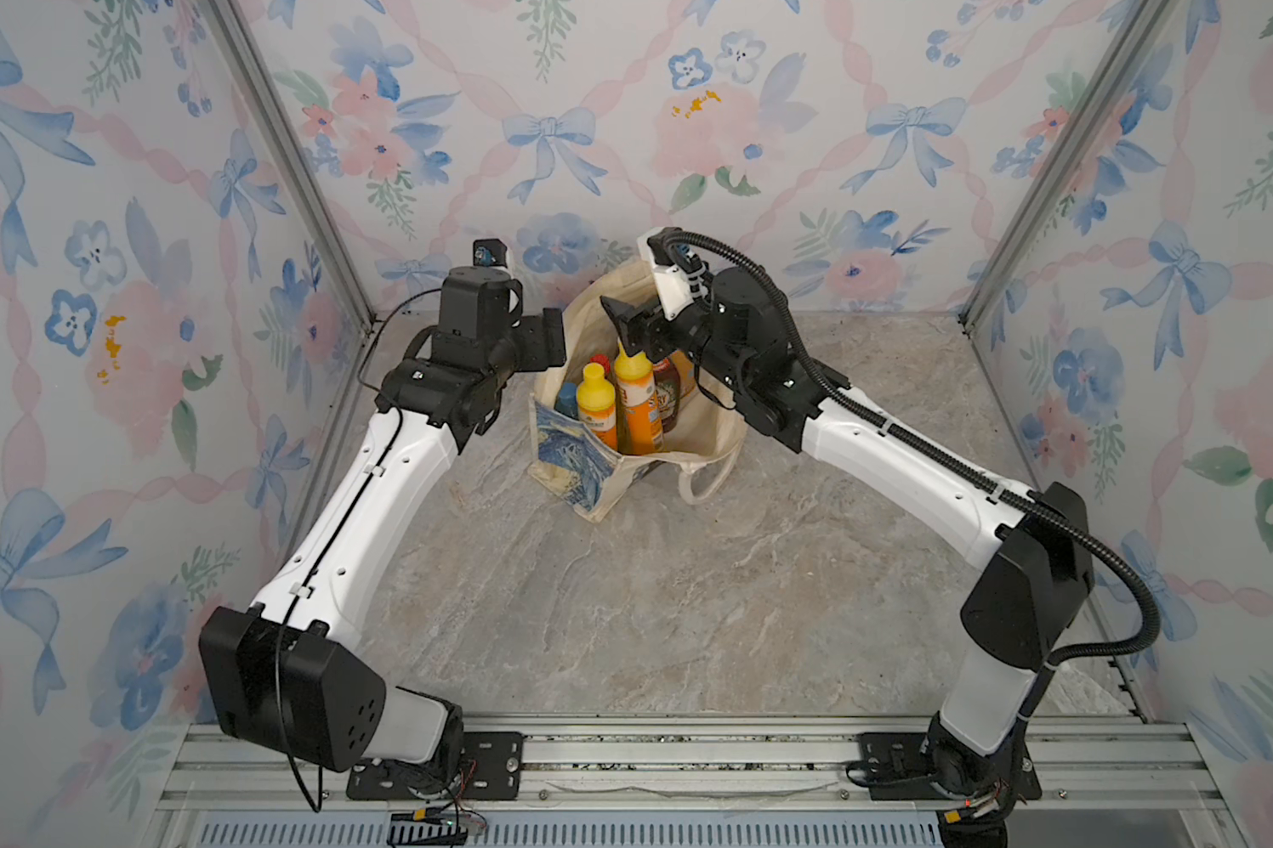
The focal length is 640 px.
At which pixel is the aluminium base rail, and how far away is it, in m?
(594, 788), 0.748 m
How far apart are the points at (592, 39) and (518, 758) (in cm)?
94.5
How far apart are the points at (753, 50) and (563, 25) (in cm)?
26.7
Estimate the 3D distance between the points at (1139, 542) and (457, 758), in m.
0.91
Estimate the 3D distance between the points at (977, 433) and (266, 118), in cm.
121.5
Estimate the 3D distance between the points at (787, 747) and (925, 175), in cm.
88.5
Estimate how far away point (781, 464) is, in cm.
103.0
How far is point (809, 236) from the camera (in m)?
1.14
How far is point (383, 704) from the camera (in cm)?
48.4
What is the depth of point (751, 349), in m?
0.60
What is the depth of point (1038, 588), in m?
0.46
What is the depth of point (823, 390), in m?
0.56
